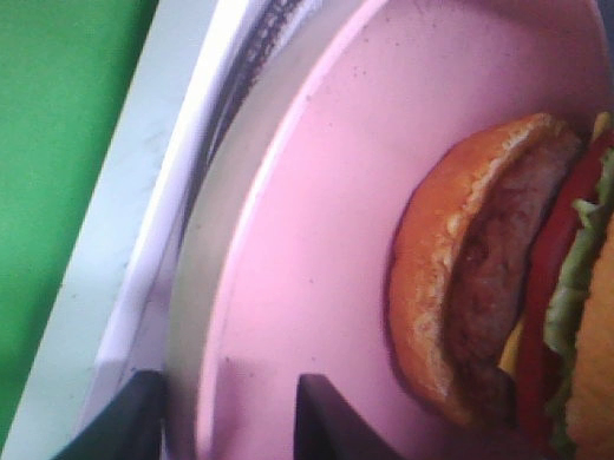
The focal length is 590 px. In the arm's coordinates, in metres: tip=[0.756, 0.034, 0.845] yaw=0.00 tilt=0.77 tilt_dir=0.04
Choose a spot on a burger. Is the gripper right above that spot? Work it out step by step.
Burger: pixel (496, 271)
Spot straight below the gripper: (159, 368)
Offset right in the picture ≈ 0.078 m
Offset up in the picture ≈ 0.017 m
Picture right, in the arm's axes = (cos(yaw), sin(yaw)) = (cos(0.00), sin(0.00)) = (1.000, 0.000)
Picture up, in the arm's axes = (-sin(yaw), cos(yaw)) = (0.000, 1.000)
Move = offset right · picture right + offset up · picture up = 0.078 · (1.000, 0.000) + 0.017 · (0.000, 1.000) = (0.078, 0.017) m
Target = tip + move = (0.756, 0.034) + (0.078, 0.017) = (0.834, 0.051) m
Length of the move = √(0.078² + 0.017²) = 0.080 m
Lined up (within 0.02 m)? 0.080 ≥ 0.02, so no
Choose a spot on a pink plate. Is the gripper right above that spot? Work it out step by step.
Pink plate: pixel (319, 236)
Spot straight below the gripper: (159, 368)
Offset right in the picture ≈ 0.050 m
Offset up in the picture ≈ 0.024 m
Picture right, in the arm's axes = (cos(yaw), sin(yaw)) = (cos(0.00), sin(0.00)) = (1.000, 0.000)
Picture up, in the arm's axes = (-sin(yaw), cos(yaw)) = (0.000, 1.000)
Move = offset right · picture right + offset up · picture up = 0.050 · (1.000, 0.000) + 0.024 · (0.000, 1.000) = (0.050, 0.024) m
Target = tip + move = (0.756, 0.034) + (0.050, 0.024) = (0.806, 0.058) m
Length of the move = √(0.050² + 0.024²) = 0.055 m
Lined up (within 0.02 m)? 0.055 ≥ 0.02, so no
